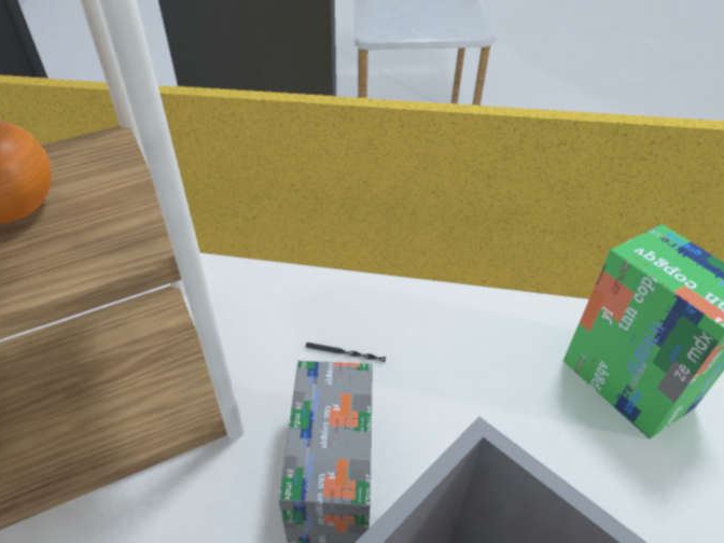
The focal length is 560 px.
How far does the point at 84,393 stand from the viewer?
0.527m

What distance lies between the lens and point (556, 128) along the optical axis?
0.646m

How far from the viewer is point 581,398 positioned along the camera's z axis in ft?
1.834

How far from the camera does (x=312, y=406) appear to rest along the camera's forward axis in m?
0.455

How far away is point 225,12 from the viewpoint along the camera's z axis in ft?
3.934

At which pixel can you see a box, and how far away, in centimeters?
[328, 454], 42.5 centimeters

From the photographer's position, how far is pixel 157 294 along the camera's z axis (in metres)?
0.623

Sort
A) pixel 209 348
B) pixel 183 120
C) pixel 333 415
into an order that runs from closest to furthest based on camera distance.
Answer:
pixel 209 348, pixel 333 415, pixel 183 120

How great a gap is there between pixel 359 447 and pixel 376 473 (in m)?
0.081

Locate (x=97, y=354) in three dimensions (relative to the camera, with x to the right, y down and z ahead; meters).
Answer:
(-0.273, 0.086, 0.561)

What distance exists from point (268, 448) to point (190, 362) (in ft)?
0.399

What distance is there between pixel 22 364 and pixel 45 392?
5.1 cm

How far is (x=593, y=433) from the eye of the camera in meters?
0.532

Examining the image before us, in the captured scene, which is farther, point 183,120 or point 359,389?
point 183,120

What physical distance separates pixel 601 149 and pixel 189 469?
0.551 metres

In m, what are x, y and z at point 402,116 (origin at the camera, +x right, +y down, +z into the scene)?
(0.046, -0.180, 0.662)

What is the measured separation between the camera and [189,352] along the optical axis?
0.565m

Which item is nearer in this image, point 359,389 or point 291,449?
point 291,449
